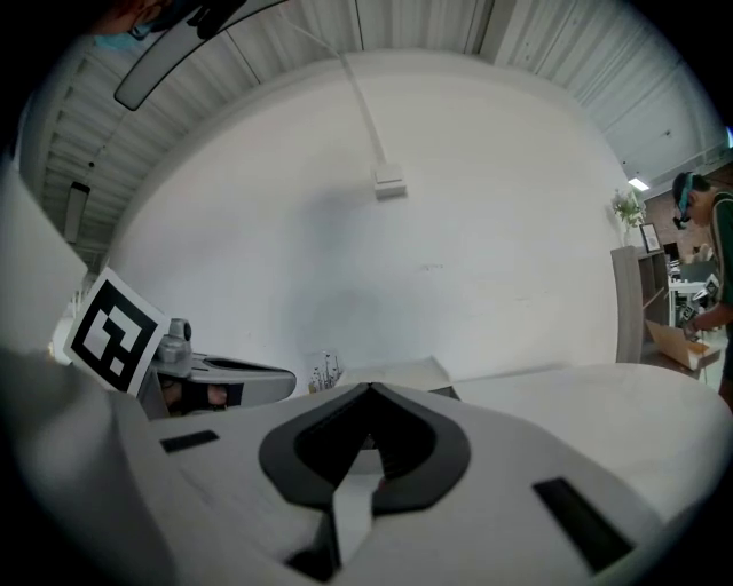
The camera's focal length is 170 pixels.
Of the spot at pixel x=458, y=198 and the spot at pixel x=249, y=174, which sits deeper in the scene?
A. the spot at pixel x=458, y=198
B. the spot at pixel x=249, y=174
B
Of the spot at pixel x=487, y=421 and the spot at pixel x=266, y=355, which sits deeper in the scene?
A. the spot at pixel x=266, y=355
B. the spot at pixel x=487, y=421
A
What is the depth value of the spot at pixel x=359, y=325?
A. 452mm
B. 960mm
A
